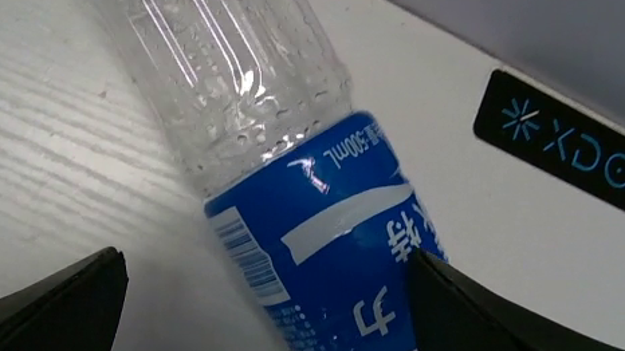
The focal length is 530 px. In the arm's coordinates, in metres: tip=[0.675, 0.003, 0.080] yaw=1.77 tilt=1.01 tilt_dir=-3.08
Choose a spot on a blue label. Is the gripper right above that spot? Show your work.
Blue label: pixel (321, 231)
Spot straight below the gripper: (262, 260)
Gap right in the picture ≈ 0.015 m
Gap up in the picture ≈ 0.008 m
Picture right, in the arm's axes = (cos(yaw), sin(yaw)) = (cos(1.77), sin(1.77)) = (-0.198, 0.980)
Picture up, in the arm's axes = (-sin(yaw), cos(yaw)) = (-0.980, -0.198)
Move = gap right × picture right + gap up × picture up = 0.015 × (-0.198, 0.980) + 0.008 × (-0.980, -0.198) = (-0.011, 0.013) m
New position = tip + move = (0.675, 0.003) + (-0.011, 0.013) = (0.664, 0.016) m
Distance to move = √((-0.011)² + 0.013²) = 0.017 m
Lined up (within 0.02 m)? 0.017 < 0.02, so yes
